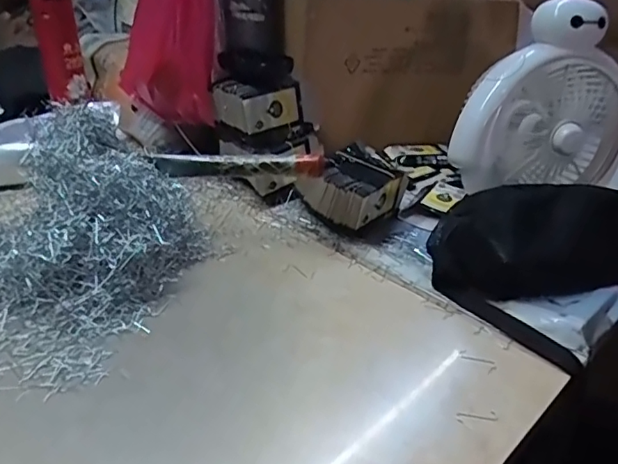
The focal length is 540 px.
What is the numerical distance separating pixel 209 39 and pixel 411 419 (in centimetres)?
56.1

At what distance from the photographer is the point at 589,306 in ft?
1.840

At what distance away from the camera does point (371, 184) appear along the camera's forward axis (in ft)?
2.132

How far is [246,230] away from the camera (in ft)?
2.256

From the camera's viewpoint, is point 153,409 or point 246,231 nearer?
point 153,409

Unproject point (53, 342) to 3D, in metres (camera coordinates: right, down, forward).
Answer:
(-0.230, 0.099, 0.489)

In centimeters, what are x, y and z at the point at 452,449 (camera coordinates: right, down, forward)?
(10.9, 16.6, 41.4)

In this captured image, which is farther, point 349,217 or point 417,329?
point 349,217

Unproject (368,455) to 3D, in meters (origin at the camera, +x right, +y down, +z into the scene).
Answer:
(0.045, 0.168, 0.407)

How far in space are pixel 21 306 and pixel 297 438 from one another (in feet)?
0.984

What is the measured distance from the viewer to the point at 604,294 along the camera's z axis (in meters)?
0.581

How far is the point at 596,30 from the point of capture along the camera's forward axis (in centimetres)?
62.3

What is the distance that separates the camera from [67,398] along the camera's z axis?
43.5 cm

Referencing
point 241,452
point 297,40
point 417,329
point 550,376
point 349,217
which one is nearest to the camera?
point 241,452

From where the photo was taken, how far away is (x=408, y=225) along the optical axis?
2.380ft

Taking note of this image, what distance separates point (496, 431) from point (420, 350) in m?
0.102

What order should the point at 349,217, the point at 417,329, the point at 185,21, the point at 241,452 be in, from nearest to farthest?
the point at 241,452
the point at 417,329
the point at 349,217
the point at 185,21

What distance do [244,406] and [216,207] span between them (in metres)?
0.347

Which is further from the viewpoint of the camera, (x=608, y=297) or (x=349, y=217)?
(x=349, y=217)

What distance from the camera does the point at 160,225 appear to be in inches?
22.24

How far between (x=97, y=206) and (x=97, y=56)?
1.810 ft

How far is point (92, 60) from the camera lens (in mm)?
987

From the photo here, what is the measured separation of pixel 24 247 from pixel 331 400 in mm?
333
